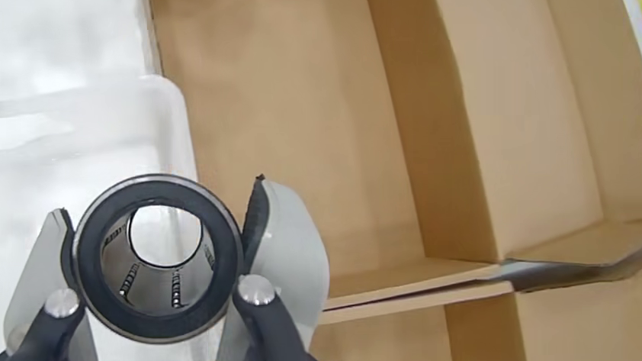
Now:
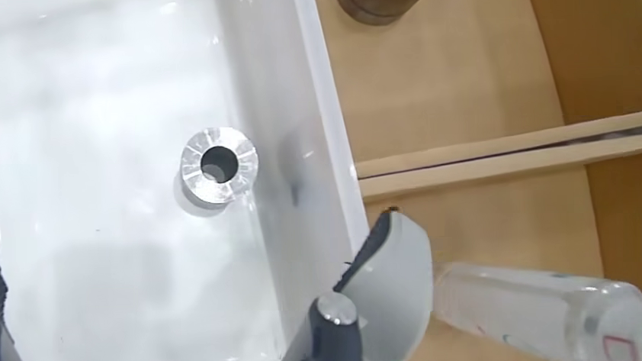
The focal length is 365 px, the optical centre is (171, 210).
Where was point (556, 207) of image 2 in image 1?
[414, 318]
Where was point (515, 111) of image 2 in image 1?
[385, 244]
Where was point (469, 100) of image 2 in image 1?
[349, 236]
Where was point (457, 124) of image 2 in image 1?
[339, 255]
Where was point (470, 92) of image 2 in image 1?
[350, 230]
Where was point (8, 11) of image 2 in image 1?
out of view
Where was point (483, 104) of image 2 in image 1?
[360, 239]
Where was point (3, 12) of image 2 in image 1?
out of view
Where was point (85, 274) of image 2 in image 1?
out of view
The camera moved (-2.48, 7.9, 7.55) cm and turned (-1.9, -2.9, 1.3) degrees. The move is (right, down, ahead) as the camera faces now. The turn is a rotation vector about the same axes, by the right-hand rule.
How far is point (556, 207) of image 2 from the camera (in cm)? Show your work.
Match in image 1: (414, 318)
Lens distortion: too large to triangulate
Estimated depth ~ 21.4 cm
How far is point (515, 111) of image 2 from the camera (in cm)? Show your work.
Match in image 1: (385, 244)
Lens distortion: too large to triangulate
Estimated depth ~ 21.9 cm
